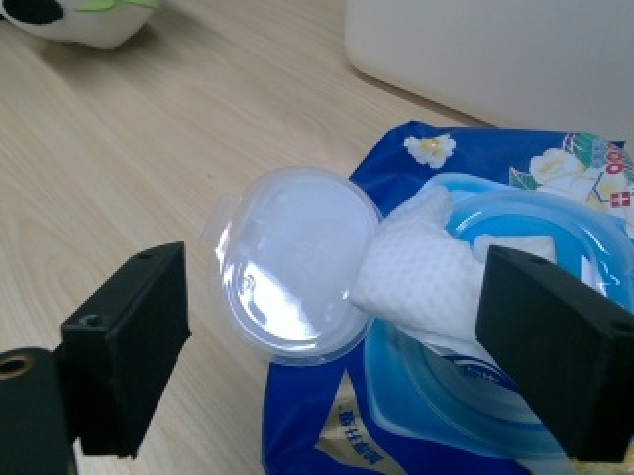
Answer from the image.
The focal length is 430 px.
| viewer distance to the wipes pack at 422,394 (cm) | 13.9 |
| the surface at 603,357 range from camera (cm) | 6.7 |
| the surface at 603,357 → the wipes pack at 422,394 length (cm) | 7.9 |
